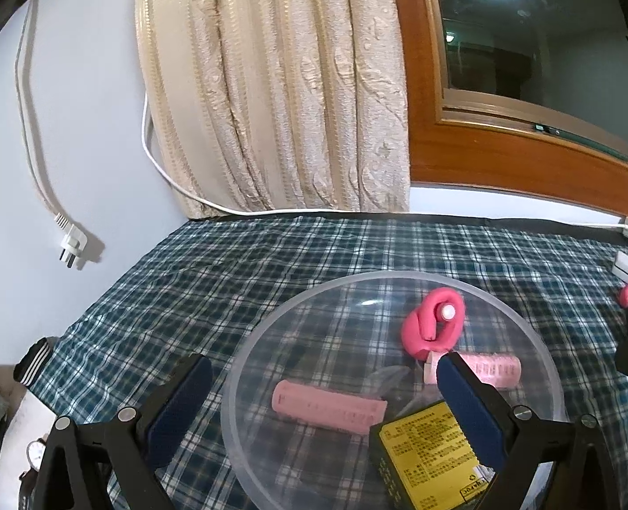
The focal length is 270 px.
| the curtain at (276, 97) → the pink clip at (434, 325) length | 35.2cm |
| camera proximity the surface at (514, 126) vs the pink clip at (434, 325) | The pink clip at (434, 325) |
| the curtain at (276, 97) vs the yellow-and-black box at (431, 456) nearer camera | The yellow-and-black box |
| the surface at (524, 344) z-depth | 15.2cm |
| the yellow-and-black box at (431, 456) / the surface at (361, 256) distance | 25.8cm |
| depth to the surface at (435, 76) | 32.0cm |
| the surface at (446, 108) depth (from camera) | 40.4cm |
